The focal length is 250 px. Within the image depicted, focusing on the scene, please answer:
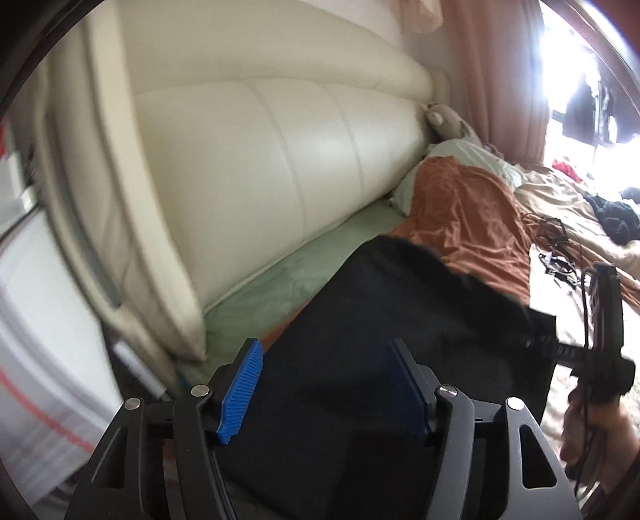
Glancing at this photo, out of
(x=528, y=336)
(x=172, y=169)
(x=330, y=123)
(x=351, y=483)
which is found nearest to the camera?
(x=351, y=483)

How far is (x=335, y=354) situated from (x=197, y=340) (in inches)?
8.56

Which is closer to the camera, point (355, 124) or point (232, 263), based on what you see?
point (232, 263)

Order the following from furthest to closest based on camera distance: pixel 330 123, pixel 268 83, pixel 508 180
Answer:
1. pixel 508 180
2. pixel 330 123
3. pixel 268 83

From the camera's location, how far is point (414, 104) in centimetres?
82.9

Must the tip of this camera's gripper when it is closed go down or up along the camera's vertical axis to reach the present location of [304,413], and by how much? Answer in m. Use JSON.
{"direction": "down", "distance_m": 0.081}

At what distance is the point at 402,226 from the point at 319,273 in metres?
0.31

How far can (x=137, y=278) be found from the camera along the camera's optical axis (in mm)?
231

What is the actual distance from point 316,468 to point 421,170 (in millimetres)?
907

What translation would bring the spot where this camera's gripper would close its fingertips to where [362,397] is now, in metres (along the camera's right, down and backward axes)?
(0.037, 0.072, -0.068)

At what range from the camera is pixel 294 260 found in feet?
1.75

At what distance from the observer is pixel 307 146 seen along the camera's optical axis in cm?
46.0

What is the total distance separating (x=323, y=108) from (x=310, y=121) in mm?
68

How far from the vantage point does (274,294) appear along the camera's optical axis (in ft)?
1.49

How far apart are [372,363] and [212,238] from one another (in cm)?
29.5

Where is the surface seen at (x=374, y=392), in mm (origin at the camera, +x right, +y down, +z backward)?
(48, 105, -202)

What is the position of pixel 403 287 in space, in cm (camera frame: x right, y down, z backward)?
(10.7, 1.3, -30.8)

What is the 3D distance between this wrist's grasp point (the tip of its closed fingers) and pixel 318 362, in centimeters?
10.5

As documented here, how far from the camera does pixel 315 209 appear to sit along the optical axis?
52.6cm

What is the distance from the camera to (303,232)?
1.711 ft

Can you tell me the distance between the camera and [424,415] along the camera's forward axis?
0.06 m

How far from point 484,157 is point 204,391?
1119 mm

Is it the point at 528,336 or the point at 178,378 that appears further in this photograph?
the point at 178,378

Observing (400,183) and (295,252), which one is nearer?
(295,252)

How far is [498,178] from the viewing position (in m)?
0.68

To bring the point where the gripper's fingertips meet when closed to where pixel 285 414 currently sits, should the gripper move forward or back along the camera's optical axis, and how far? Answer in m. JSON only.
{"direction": "forward", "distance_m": 0.053}

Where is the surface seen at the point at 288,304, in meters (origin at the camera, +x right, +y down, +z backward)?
(-0.058, 0.049, -0.433)
